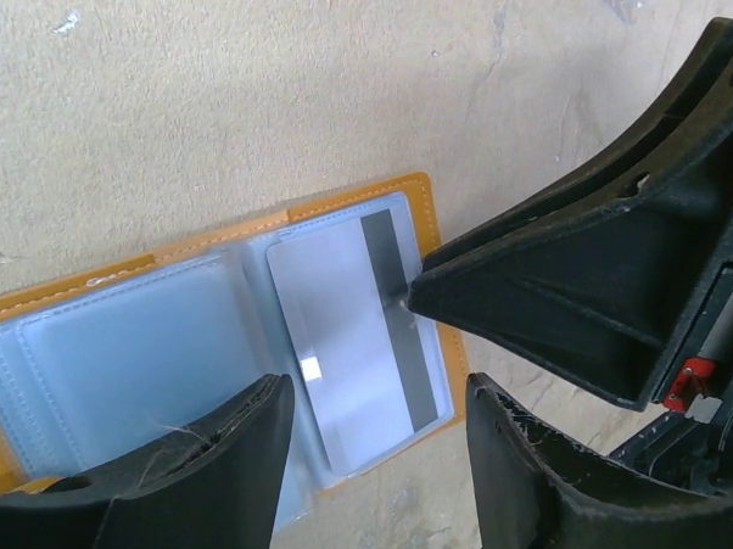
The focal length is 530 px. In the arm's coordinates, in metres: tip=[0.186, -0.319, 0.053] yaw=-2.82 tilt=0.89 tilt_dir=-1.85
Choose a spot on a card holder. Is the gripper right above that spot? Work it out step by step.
Card holder: pixel (101, 362)
Where the gripper would land: (322, 359)
Gap right in the image ≈ -0.065 m
Gap up in the image ≈ 0.009 m
Image right, in the arm's axes = (cos(yaw), sin(yaw)) = (cos(-2.82), sin(-2.82)) = (-0.949, -0.316)
Image up, in the arm's axes = (-sin(yaw), cos(yaw)) = (0.316, -0.949)
Move = gap right · image right + gap up · image up = -0.065 · (-0.949, -0.316) + 0.009 · (0.316, -0.949) = (0.065, 0.012) m
New position = tip + move = (0.186, -0.319) + (0.065, 0.012) = (0.251, -0.307) m
Length of the move = √(0.065² + 0.012²) = 0.066 m
Lined up (within 0.02 m)? 0.066 ≥ 0.02, so no
